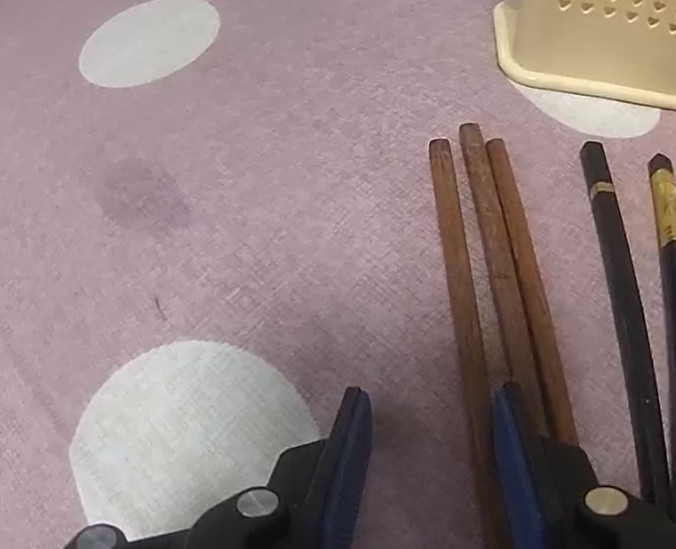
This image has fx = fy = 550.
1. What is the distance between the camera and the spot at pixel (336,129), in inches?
about 7.2 in
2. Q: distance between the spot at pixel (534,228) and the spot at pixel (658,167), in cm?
about 5.6 cm
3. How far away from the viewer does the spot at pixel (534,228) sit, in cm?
about 15.8 cm
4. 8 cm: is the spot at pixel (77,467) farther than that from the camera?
yes
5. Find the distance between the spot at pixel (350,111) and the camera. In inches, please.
about 7.4 in
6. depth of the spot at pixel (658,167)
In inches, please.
about 6.4 in
